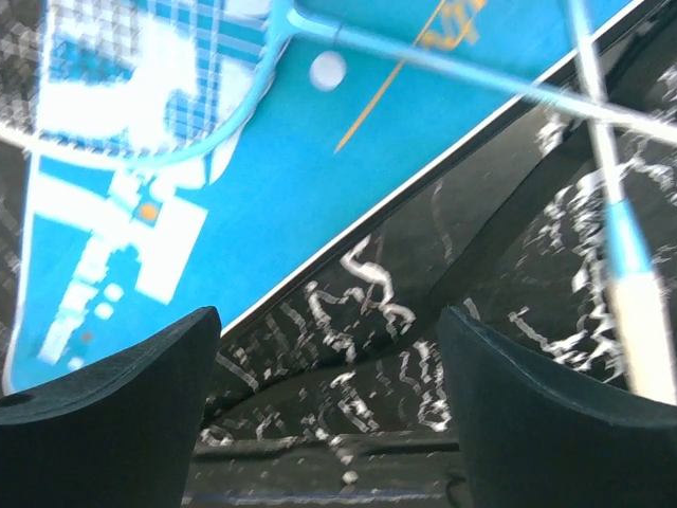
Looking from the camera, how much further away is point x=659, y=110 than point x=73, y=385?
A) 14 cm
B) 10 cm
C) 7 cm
A
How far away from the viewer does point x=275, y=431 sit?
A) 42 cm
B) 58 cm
A
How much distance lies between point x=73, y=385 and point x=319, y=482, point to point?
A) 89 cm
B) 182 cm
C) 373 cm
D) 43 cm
D
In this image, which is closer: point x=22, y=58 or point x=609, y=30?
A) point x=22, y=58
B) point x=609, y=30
B
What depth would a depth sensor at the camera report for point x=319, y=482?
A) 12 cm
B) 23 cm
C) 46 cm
C
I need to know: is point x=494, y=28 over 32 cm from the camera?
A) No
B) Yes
A
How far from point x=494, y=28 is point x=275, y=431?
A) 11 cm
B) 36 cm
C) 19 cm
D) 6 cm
B
